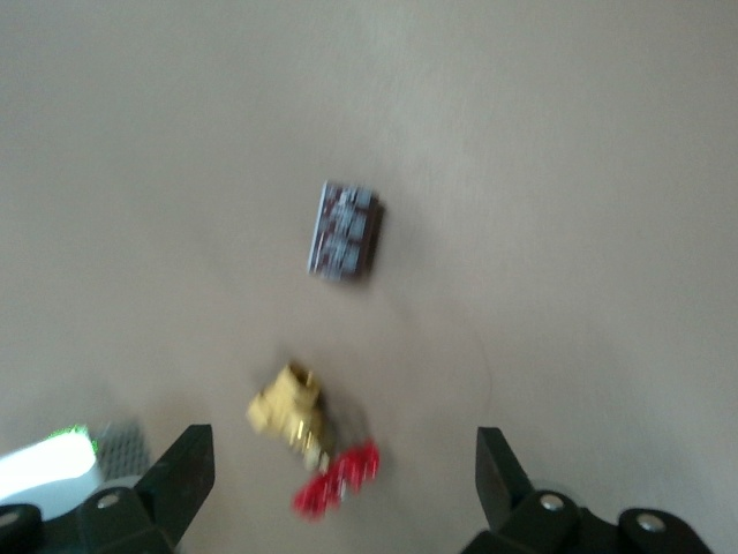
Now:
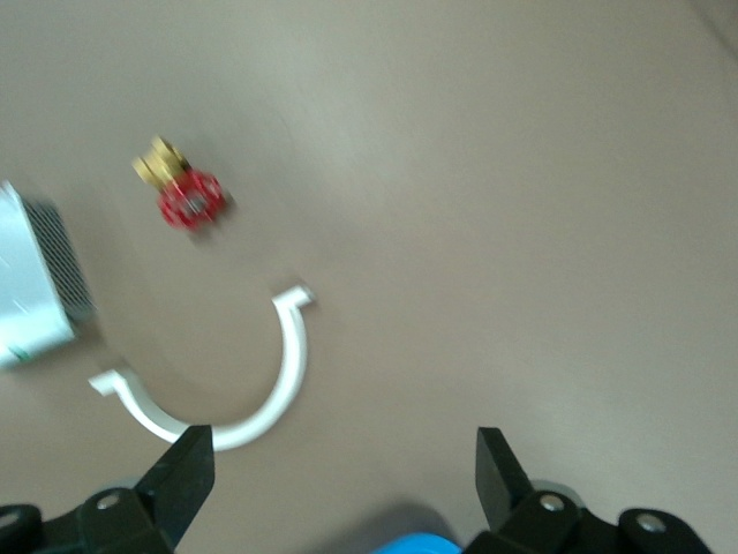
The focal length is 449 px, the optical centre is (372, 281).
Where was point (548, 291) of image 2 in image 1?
out of view
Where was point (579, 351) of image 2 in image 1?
out of view
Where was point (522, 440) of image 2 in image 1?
out of view
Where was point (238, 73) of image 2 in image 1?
[405, 256]
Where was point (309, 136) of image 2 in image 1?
[521, 369]
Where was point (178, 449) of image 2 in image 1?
on the gripper
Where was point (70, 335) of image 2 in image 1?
out of view
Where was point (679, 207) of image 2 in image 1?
out of view
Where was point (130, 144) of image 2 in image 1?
[240, 350]
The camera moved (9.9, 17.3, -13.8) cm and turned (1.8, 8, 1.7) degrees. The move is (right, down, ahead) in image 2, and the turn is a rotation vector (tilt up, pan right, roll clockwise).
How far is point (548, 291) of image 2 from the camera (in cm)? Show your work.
Match in image 1: out of view, so can't triangulate
Depth ~ 36.0 cm
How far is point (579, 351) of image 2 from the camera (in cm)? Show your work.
Match in image 1: out of view, so can't triangulate
Depth ~ 35.8 cm
